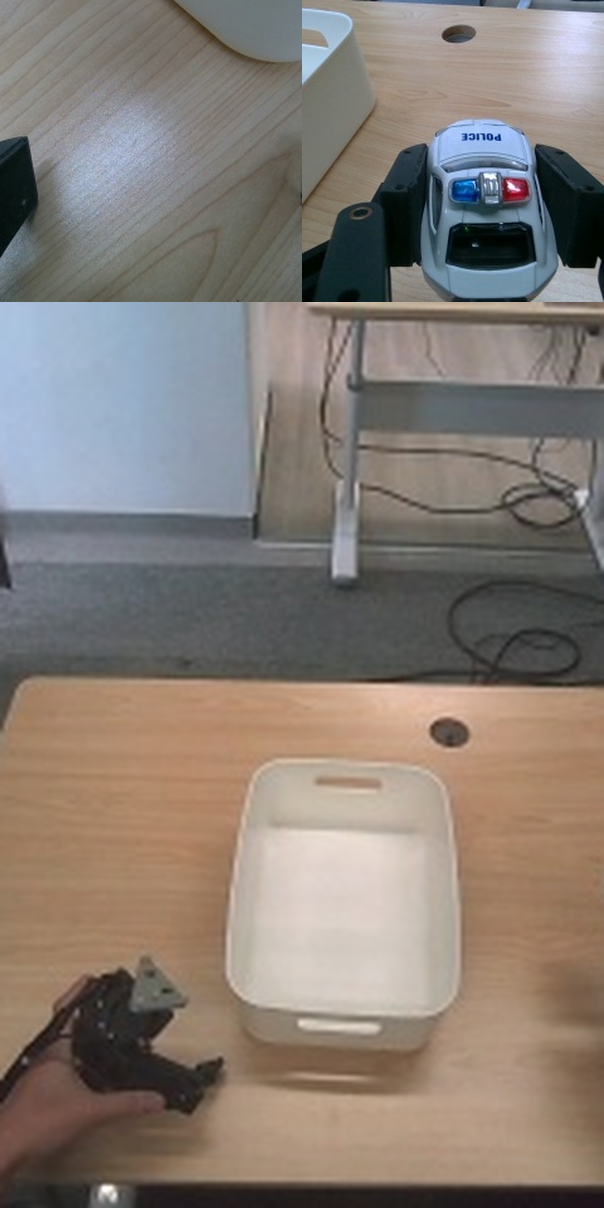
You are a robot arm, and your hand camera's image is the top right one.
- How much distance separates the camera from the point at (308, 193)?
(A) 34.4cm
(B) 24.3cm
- (B) 24.3cm
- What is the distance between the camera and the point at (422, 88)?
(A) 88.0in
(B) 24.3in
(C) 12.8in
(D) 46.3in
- (C) 12.8in
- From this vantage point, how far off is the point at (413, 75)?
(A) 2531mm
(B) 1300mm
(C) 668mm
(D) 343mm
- (D) 343mm
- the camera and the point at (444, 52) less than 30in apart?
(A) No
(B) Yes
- (B) Yes
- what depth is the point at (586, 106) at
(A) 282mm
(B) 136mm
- (A) 282mm
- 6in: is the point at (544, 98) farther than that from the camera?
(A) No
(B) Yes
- (B) Yes
